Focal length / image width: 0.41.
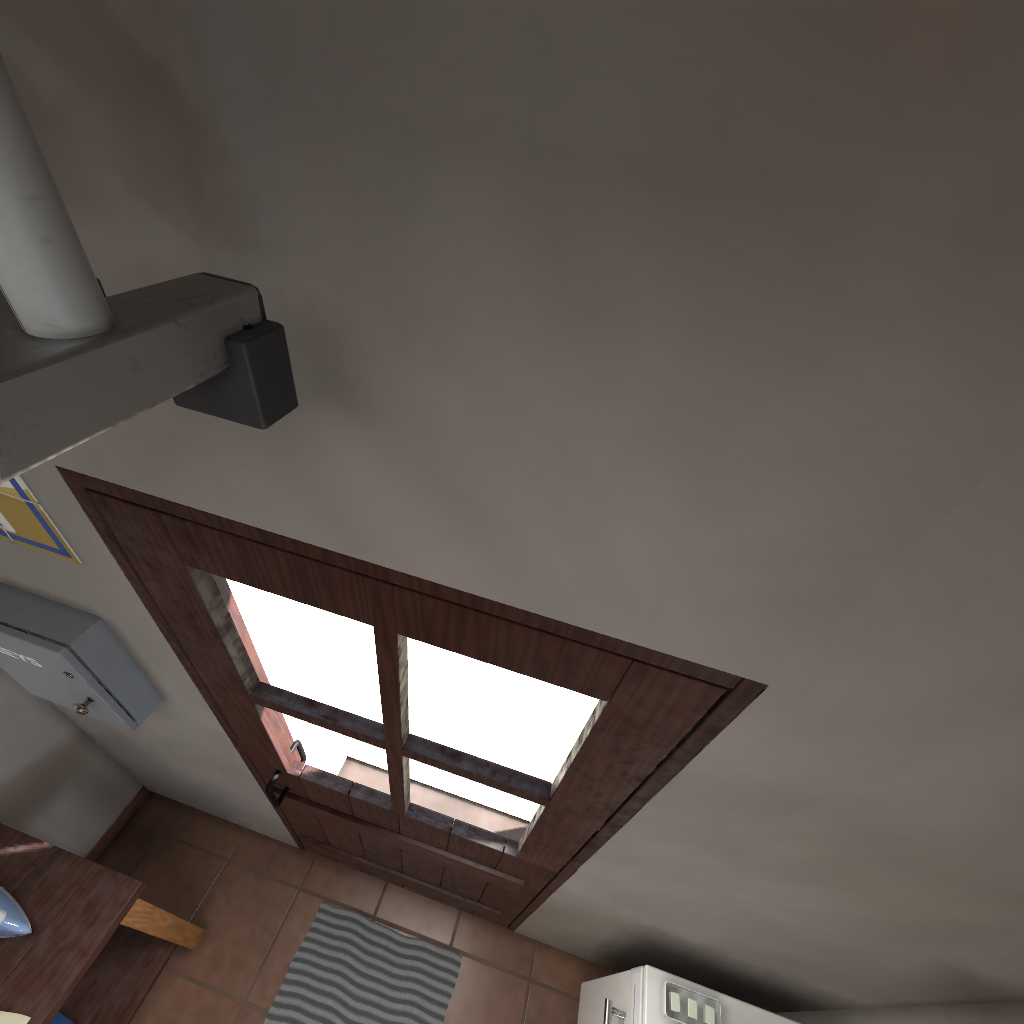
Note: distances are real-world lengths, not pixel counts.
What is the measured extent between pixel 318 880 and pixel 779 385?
2.538 m

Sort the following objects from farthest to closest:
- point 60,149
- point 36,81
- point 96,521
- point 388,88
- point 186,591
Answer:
point 186,591, point 96,521, point 60,149, point 36,81, point 388,88

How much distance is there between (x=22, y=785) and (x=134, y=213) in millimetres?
2081

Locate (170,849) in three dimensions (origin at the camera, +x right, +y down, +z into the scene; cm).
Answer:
(-147.3, 145.6, 194.2)

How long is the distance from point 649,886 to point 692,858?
271 mm

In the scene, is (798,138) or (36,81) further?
(36,81)

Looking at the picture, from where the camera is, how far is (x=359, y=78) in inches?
11.18

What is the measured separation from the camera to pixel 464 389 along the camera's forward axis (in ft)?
1.309

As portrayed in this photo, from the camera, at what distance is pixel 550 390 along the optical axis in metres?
0.379

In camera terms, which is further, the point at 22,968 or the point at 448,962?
the point at 448,962

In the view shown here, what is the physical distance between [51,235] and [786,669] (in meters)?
0.661

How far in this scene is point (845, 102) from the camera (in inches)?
9.36

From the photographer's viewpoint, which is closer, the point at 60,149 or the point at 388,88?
the point at 388,88

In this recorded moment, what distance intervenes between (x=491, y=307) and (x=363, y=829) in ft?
5.401

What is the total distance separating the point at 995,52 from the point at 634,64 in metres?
0.169

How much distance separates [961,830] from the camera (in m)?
0.615

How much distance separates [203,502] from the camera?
1.976 ft

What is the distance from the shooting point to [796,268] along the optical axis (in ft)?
0.938

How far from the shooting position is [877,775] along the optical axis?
58.8 centimetres

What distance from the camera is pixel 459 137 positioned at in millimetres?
289

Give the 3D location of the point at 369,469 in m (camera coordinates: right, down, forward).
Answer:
(-0.154, -0.046, 0.488)

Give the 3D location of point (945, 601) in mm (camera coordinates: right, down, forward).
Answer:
(390, 80, 405)

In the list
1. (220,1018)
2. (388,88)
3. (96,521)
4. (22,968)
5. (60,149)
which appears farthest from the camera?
(220,1018)
